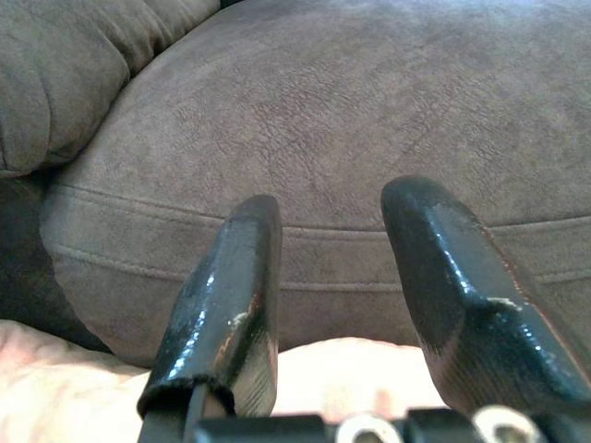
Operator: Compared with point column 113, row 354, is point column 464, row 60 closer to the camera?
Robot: Yes.
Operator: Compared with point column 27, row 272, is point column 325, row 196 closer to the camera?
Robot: Yes.
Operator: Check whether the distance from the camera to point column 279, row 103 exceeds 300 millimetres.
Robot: No.
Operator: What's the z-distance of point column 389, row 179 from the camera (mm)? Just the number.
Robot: 212
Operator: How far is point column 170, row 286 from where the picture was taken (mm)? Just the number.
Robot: 228
